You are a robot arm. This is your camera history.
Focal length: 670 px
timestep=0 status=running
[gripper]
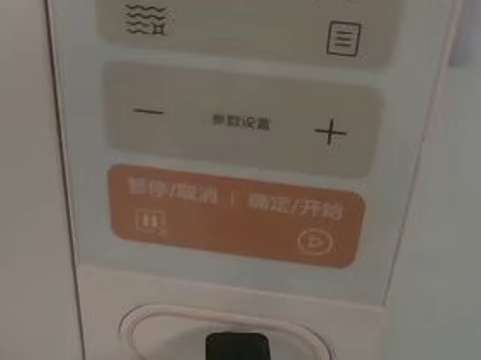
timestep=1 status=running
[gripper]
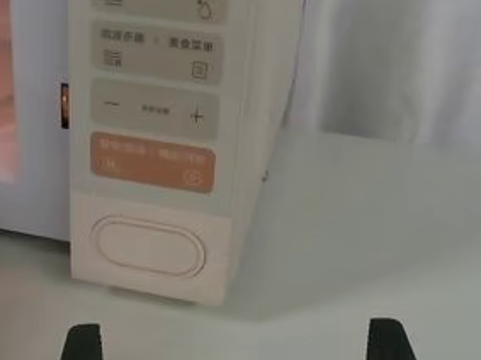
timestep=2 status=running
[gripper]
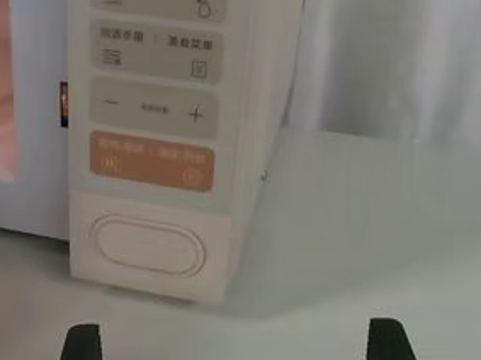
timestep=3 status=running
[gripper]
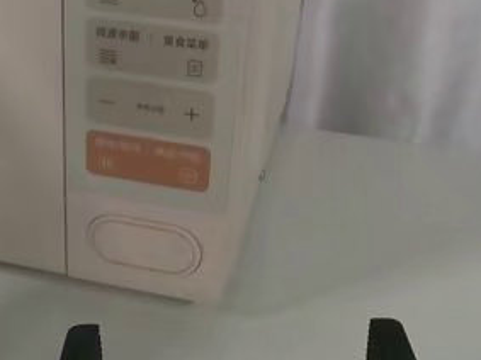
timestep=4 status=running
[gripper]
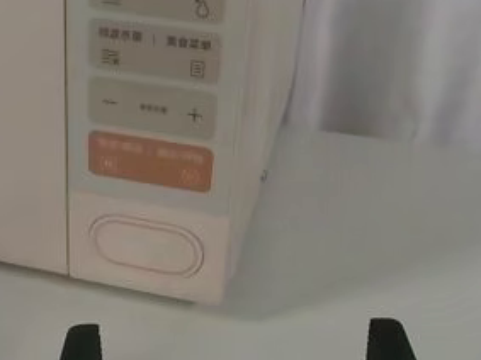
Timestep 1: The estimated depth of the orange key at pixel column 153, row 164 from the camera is 30.6 centimetres.
